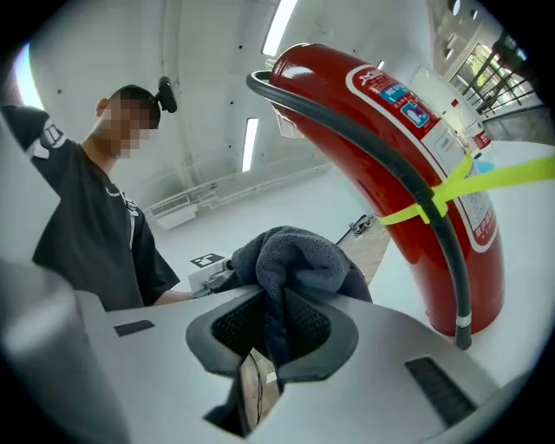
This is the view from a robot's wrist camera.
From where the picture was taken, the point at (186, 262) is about 2.80 m away.
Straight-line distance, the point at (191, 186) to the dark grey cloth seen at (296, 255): 3.60 m.
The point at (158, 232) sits 2.81 m from the camera.
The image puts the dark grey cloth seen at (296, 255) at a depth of 0.10 m.
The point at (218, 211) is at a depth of 3.52 m.
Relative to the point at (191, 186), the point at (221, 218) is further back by 0.59 m.
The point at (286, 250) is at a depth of 0.10 m.
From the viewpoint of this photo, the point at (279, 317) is 0.09 m away.
